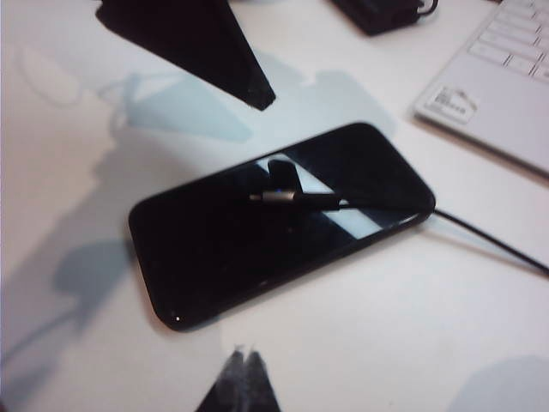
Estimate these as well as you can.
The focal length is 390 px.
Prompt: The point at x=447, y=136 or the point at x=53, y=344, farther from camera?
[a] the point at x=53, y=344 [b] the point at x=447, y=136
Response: [b]

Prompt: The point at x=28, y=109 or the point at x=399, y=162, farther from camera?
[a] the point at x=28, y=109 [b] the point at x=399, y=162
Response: [a]

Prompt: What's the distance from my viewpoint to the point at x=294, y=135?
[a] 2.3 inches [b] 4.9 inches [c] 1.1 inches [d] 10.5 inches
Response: [d]

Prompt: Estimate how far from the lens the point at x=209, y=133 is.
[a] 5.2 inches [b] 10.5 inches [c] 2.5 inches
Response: [b]

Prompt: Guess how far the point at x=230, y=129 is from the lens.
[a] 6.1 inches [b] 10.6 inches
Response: [b]

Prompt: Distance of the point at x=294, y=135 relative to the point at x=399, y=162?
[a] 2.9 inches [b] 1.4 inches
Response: [a]

